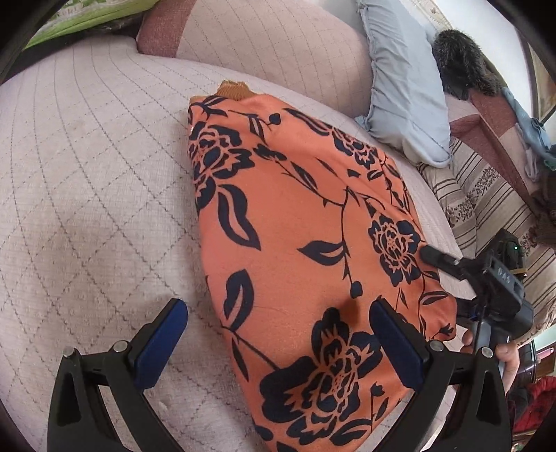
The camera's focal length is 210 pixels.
[request] Taking 10 centimetres as the threshold, is the light blue pillow at (407, 87) beyond it from the camera? Write 1 for yes and 0 for no.
[reply] 1
[request] What depth does the camera see the point at (241, 318) at?
[reply] 8.5 centimetres
[request] In this picture, how far from the camera is the point at (213, 339)?
[reply] 11.5 centimetres
[request] What is the depth value of the point at (166, 180)?
[reply] 14.1 centimetres
